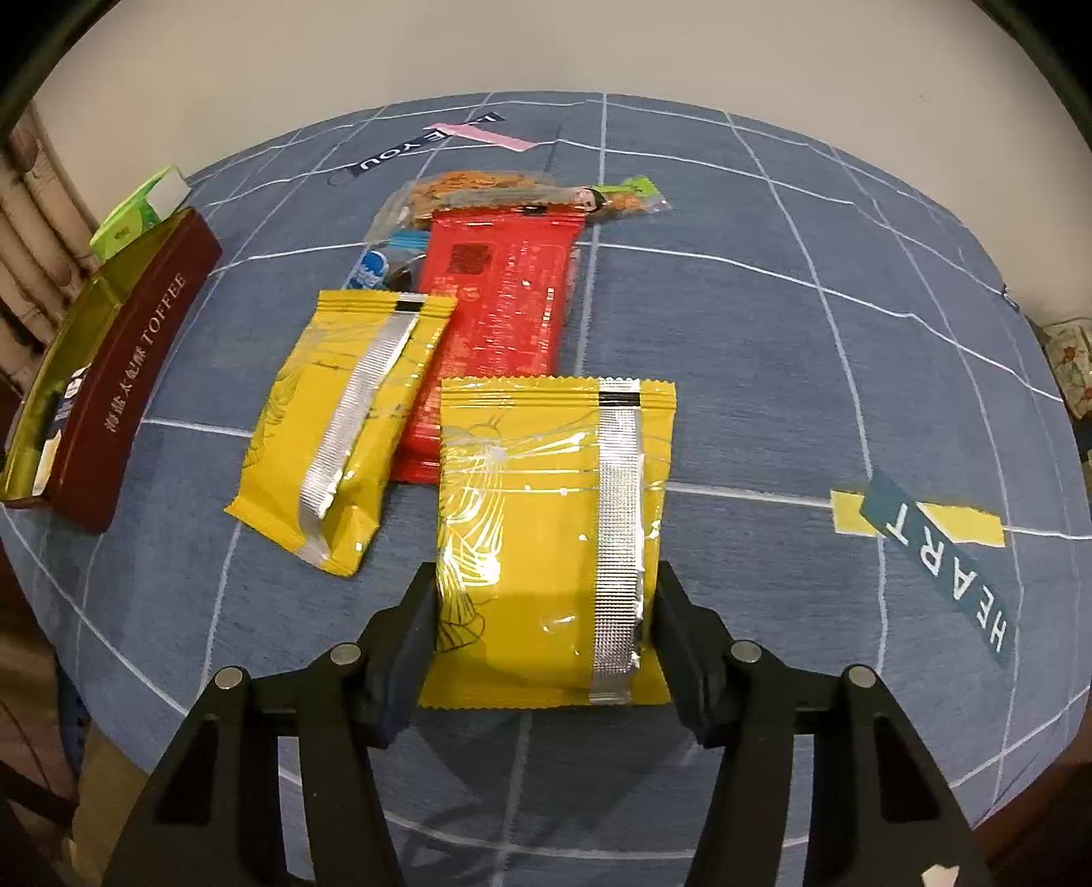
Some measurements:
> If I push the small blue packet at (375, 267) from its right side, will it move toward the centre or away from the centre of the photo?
Away from the centre
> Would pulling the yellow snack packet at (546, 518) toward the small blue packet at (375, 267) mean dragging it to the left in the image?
Yes
